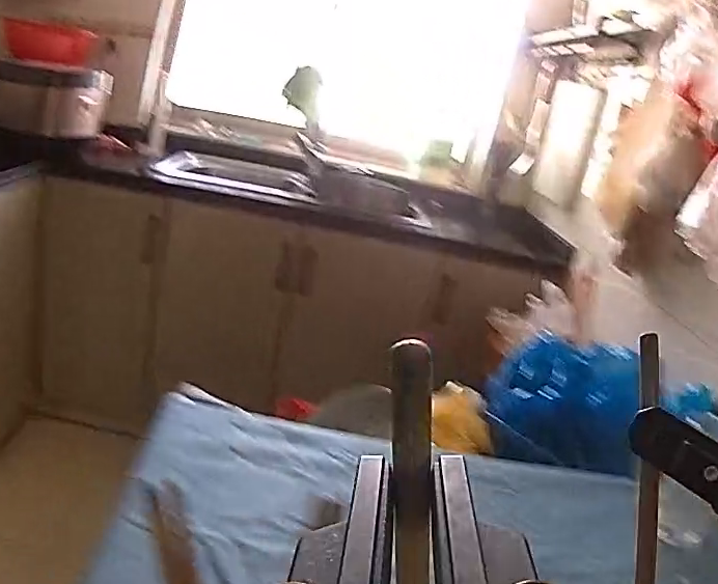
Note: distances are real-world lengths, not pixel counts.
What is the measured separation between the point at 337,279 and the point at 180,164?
1.894ft

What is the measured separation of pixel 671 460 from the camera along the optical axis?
7.54 inches

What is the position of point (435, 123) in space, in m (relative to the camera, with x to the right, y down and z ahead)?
(0.258, -0.584, 2.153)

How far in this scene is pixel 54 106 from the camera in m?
1.47

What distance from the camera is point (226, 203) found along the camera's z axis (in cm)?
159.2

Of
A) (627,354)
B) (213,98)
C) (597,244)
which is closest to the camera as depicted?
(627,354)

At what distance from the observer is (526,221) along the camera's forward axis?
2.01 metres

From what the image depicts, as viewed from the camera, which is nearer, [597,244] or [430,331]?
[597,244]

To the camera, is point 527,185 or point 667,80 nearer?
point 667,80

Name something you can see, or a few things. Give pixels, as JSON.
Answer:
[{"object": "single chopstick", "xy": [411, 551]}]

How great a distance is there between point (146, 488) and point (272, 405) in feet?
3.99

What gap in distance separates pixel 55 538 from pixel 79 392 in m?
0.54

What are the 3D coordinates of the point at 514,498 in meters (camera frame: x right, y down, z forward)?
(0.179, 0.242, 0.704)

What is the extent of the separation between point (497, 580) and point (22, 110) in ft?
5.68

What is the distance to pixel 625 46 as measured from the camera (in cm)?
144.6

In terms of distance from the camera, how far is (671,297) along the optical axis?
1124mm

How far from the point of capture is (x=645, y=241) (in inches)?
47.76

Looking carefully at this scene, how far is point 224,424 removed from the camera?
712 millimetres
